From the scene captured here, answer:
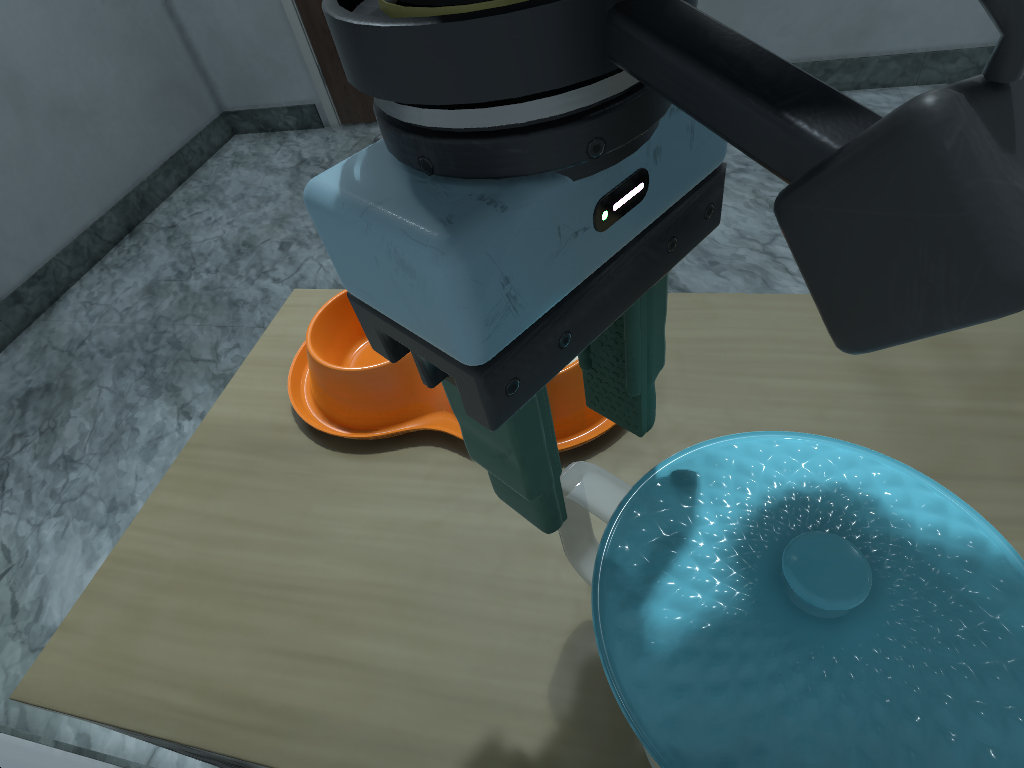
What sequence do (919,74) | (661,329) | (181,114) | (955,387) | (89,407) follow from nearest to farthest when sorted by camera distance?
(661,329)
(955,387)
(89,407)
(919,74)
(181,114)

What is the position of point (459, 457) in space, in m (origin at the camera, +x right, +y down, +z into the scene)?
(-0.036, 0.051, 0.403)

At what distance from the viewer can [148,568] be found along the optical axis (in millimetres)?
384

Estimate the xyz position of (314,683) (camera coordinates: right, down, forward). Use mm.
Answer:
(-107, 163, 317)

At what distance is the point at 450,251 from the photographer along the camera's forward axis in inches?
3.88

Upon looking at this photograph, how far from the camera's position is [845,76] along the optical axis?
2345 millimetres

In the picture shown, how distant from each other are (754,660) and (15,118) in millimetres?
2919

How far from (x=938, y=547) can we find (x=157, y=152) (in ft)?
10.82

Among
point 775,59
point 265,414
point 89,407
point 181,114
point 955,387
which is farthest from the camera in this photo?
point 181,114

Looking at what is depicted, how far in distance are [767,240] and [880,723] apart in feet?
6.25

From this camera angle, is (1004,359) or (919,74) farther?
(919,74)

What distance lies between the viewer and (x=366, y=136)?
112.74 inches

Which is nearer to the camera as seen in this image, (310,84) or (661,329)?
(661,329)

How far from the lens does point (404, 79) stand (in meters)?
0.10

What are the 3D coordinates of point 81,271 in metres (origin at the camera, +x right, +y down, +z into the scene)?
(-1.761, -0.460, 2.385)

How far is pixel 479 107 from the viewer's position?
99mm

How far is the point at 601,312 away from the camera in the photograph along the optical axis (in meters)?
0.14

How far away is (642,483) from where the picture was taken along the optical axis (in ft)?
0.69

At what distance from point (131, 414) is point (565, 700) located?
1.90 metres

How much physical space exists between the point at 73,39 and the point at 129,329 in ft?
4.12

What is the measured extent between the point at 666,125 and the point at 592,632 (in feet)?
0.87

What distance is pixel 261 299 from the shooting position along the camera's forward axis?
6.787 feet

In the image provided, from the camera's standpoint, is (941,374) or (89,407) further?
(89,407)
